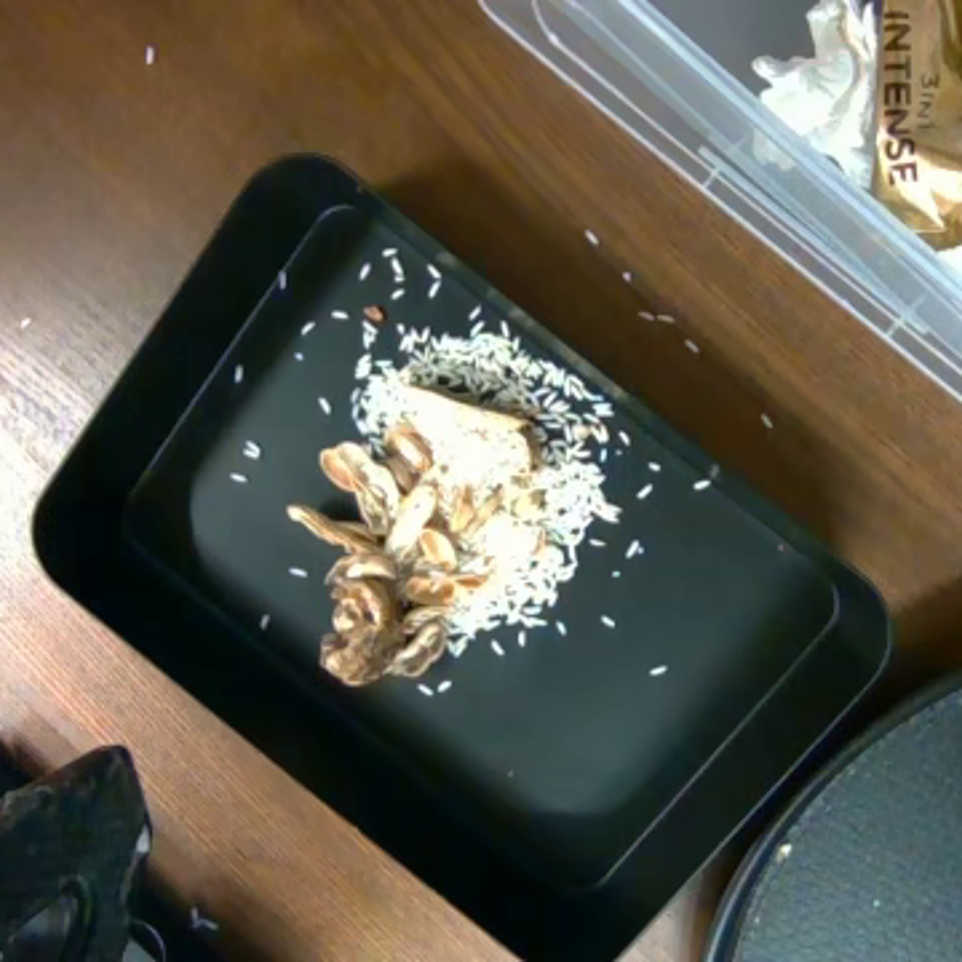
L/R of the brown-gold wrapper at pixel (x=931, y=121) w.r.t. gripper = right
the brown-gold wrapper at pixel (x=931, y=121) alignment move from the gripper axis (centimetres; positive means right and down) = [11.4, -5.5]
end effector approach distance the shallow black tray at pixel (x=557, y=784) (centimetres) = 18.7
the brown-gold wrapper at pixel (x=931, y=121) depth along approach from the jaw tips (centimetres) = 22.6
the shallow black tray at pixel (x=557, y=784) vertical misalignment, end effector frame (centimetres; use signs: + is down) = 18.8
